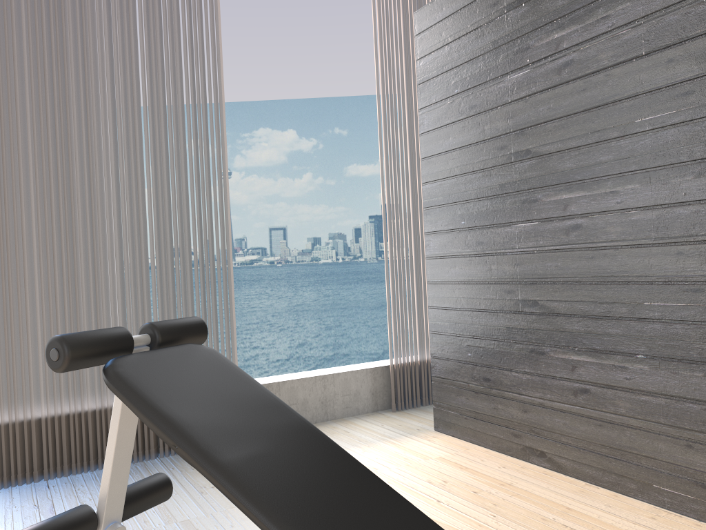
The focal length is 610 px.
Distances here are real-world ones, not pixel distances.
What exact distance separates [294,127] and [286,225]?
17.0 ft

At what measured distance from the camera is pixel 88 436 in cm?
278

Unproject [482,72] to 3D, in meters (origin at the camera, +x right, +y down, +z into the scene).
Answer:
(0.57, -0.86, 2.71)

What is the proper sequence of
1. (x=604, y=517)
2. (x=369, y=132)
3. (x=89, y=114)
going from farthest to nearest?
(x=369, y=132), (x=89, y=114), (x=604, y=517)

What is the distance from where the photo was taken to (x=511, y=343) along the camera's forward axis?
2.63m

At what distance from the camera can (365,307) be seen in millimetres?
32321

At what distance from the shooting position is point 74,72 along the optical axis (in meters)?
2.75

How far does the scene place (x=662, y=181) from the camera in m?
2.00

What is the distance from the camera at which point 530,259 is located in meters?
2.52

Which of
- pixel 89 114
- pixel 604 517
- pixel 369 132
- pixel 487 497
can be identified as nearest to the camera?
pixel 604 517

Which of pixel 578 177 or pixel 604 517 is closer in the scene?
pixel 604 517

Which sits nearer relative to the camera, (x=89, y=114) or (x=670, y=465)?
(x=670, y=465)

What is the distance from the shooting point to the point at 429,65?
3039mm

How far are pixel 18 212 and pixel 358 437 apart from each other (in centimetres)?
189

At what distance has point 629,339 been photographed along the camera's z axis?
213 centimetres

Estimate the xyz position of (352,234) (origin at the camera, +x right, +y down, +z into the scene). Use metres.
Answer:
(-0.02, -1.62, 32.33)

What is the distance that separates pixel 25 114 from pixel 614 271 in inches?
99.0

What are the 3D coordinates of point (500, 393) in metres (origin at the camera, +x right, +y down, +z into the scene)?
(0.65, 0.56, 2.70)

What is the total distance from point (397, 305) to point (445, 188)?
0.89 meters

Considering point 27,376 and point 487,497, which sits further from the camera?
point 27,376

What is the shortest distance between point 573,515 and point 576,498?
0.51 feet

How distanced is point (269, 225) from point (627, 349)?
3074 centimetres

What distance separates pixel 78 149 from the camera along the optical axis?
9.03ft
